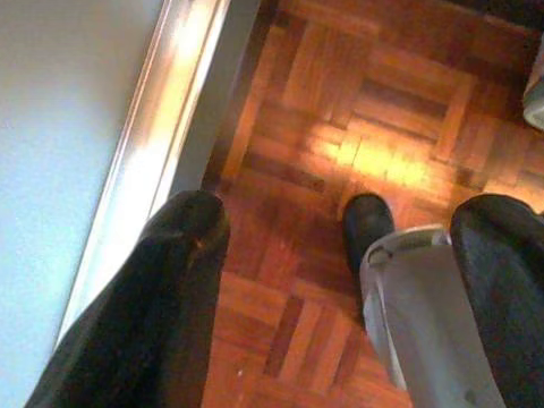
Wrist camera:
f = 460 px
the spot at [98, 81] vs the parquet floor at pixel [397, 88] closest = spot at [98, 81]
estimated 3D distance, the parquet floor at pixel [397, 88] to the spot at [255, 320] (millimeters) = 378
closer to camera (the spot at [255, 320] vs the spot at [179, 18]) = spot at [179, 18]
